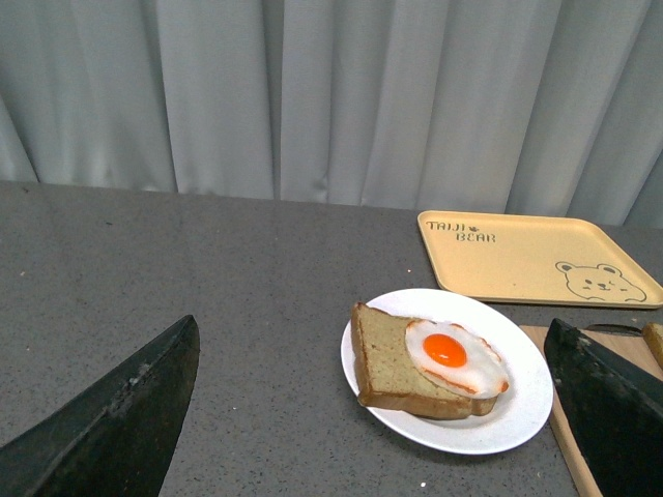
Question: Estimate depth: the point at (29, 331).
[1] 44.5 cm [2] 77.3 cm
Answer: [1] 44.5 cm

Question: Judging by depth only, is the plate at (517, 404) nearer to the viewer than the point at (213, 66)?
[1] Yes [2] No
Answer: [1] Yes

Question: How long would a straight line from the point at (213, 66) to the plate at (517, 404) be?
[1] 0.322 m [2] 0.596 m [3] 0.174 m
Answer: [2] 0.596 m

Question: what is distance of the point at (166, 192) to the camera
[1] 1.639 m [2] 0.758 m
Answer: [2] 0.758 m

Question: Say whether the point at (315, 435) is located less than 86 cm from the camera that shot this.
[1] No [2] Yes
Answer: [2] Yes

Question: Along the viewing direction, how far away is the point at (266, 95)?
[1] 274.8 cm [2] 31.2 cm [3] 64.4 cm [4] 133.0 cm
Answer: [3] 64.4 cm

